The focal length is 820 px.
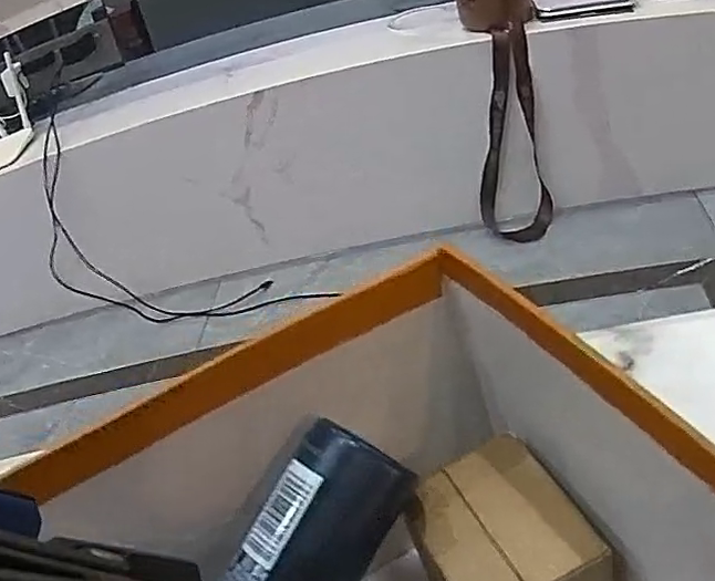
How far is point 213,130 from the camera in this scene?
1.250 meters

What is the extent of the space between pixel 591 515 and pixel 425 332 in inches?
2.93

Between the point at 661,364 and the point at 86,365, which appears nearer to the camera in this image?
the point at 661,364

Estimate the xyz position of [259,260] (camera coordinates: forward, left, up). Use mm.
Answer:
(1368, 162, 52)

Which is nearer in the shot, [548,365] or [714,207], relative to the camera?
[548,365]

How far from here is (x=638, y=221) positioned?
3.971 ft

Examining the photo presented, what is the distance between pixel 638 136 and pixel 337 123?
0.451 meters

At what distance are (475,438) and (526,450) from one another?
0.032 meters

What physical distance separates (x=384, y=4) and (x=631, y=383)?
1350 millimetres

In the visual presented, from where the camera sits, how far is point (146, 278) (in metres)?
1.398

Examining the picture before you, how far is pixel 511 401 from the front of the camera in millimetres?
248

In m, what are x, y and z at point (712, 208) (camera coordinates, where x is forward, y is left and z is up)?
(1.189, -0.535, 0.141)

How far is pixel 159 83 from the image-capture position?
4.647 feet

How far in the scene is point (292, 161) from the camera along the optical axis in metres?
1.270

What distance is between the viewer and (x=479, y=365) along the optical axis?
26.0 cm

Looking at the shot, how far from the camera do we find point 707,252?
3.614 ft

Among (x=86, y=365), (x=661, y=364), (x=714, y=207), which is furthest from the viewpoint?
(x=86, y=365)

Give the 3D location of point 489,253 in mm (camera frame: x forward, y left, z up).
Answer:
(1236, -196, 57)

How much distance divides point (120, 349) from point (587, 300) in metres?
0.734

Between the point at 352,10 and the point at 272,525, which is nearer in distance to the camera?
the point at 272,525

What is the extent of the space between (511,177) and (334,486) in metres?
1.086

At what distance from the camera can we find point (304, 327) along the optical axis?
0.778 feet

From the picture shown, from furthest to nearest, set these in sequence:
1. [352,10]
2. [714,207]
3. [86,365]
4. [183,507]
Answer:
1. [352,10]
2. [86,365]
3. [714,207]
4. [183,507]
